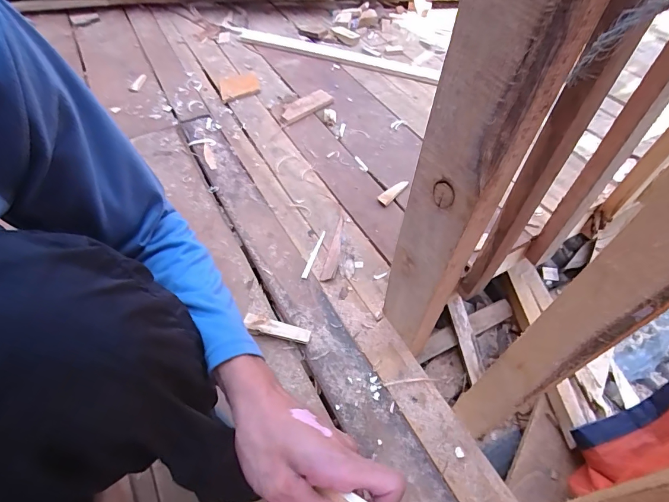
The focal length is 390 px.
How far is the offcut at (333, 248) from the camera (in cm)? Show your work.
Endpoints: (343, 218), (322, 282)
Actual size ≈ 13.9 cm
Size in pixels = √((343 − 322)² + (282 − 218)²) = 67 px
Distance from the camera = focal length × actual size ÷ size in pixels = 390 × 13.9 ÷ 67 = 80.9 cm
